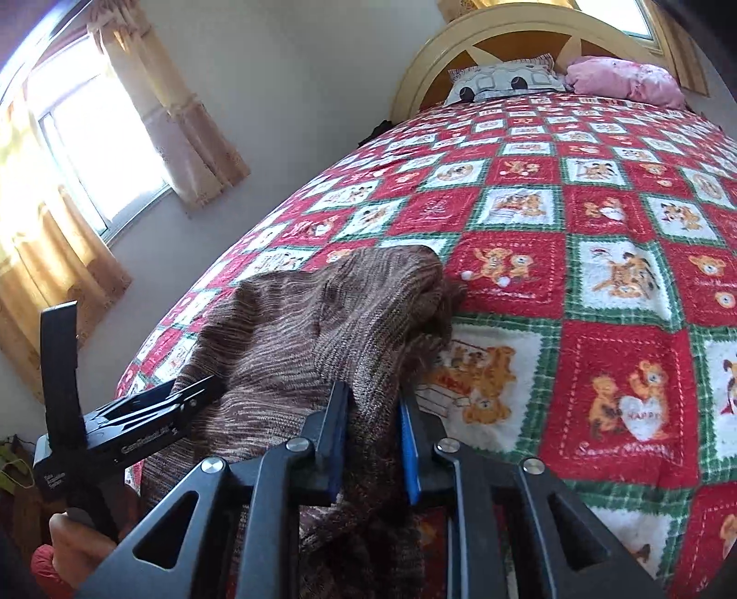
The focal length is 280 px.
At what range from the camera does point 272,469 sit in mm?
63

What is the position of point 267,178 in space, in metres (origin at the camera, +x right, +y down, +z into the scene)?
(-0.583, -0.786, 1.393)

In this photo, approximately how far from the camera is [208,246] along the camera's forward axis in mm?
1228

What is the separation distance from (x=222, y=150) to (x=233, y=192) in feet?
0.81

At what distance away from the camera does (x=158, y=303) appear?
107.4 centimetres

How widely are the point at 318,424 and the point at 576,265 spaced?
182mm

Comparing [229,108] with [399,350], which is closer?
[399,350]

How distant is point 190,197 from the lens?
104.4 centimetres

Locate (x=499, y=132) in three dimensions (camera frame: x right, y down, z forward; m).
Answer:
(0.268, -0.384, 0.454)

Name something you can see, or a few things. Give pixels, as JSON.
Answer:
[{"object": "bedspread", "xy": [621, 276]}, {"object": "wooden headboard", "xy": [506, 27]}]

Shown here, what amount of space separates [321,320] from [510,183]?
0.25m

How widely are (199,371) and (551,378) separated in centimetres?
23.2

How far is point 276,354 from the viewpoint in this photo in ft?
0.53

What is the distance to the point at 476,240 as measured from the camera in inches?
8.45

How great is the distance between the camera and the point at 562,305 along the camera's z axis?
138 mm

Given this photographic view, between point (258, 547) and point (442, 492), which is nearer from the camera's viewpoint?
point (258, 547)

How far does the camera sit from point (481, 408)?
0.12 m

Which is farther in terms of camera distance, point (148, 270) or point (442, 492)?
point (148, 270)
